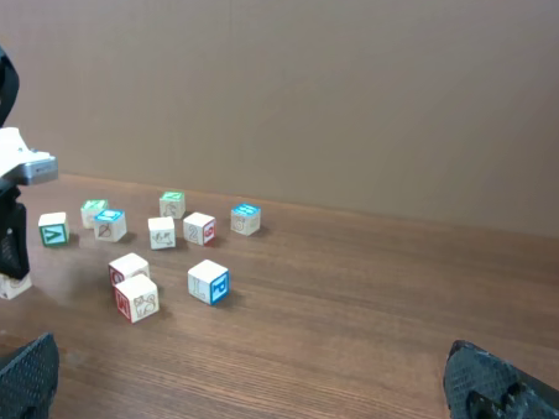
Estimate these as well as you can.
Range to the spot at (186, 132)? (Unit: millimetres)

around 635mm

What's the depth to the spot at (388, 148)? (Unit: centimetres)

around 58.5cm

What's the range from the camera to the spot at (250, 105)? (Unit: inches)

around 23.5in

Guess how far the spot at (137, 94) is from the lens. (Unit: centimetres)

around 62.2cm

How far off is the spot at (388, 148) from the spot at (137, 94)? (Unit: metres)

around 0.394m

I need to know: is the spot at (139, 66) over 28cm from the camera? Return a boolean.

true

